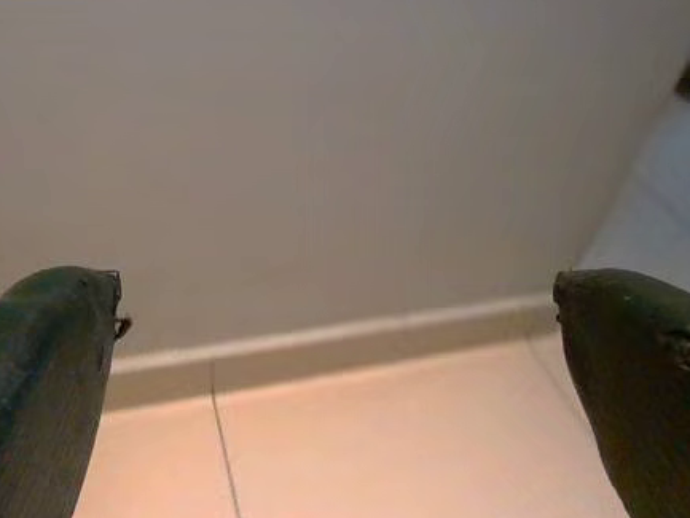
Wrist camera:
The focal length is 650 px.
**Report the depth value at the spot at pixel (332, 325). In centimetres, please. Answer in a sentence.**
The distance between the lens and the spot at pixel (332, 325) is 96.5 cm.

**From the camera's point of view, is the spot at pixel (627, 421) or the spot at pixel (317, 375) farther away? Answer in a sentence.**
Checking the spot at pixel (317, 375) against the spot at pixel (627, 421), the farther from the camera turns out to be the spot at pixel (317, 375).

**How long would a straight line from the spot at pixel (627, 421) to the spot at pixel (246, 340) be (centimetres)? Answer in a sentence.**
Taking depth into account, the spot at pixel (627, 421) and the spot at pixel (246, 340) are 86.7 cm apart.

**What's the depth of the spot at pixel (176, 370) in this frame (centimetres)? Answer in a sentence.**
The spot at pixel (176, 370) lies at roughly 90.4 cm from the camera.

